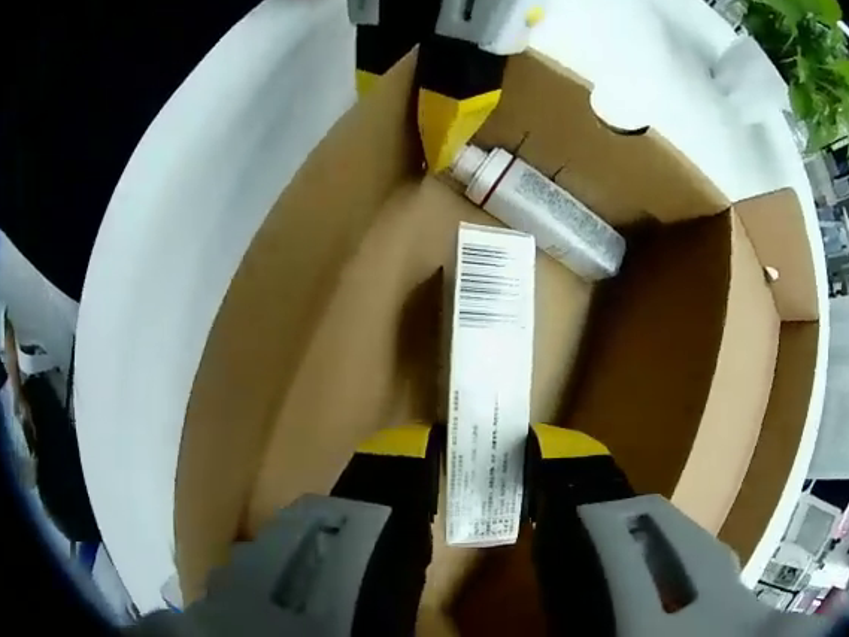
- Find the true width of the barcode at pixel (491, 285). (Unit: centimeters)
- roughly 2.1 centimeters
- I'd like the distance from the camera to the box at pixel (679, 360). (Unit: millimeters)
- roughly 112 millimeters
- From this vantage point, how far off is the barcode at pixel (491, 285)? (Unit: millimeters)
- roughly 105 millimeters
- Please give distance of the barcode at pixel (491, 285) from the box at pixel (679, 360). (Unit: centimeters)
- roughly 9.0 centimeters
